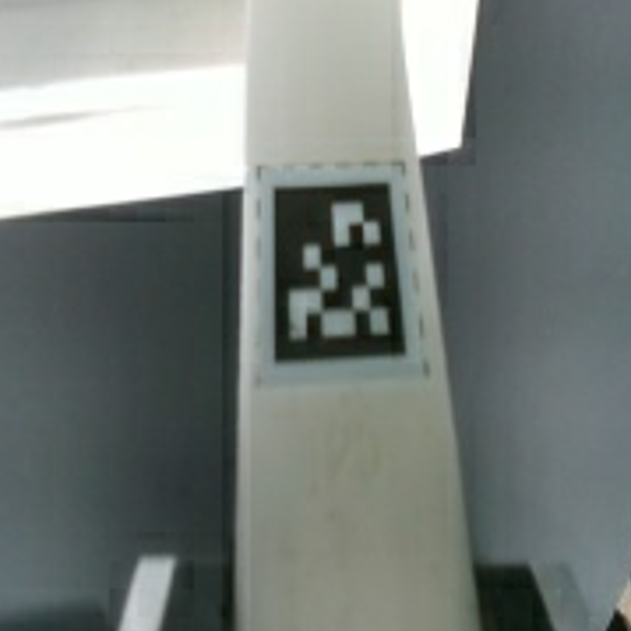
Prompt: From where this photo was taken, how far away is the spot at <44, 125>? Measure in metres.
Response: 0.170

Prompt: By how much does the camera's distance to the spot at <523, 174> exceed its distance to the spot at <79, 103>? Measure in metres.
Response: 0.063

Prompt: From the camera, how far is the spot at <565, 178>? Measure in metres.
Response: 0.232

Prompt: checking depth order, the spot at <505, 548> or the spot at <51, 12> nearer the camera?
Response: spot at <51, 12>

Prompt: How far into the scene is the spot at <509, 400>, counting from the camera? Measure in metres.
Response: 0.299

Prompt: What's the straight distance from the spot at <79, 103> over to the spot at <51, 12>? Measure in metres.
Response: 0.026

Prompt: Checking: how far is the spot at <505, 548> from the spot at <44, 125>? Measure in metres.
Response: 0.315

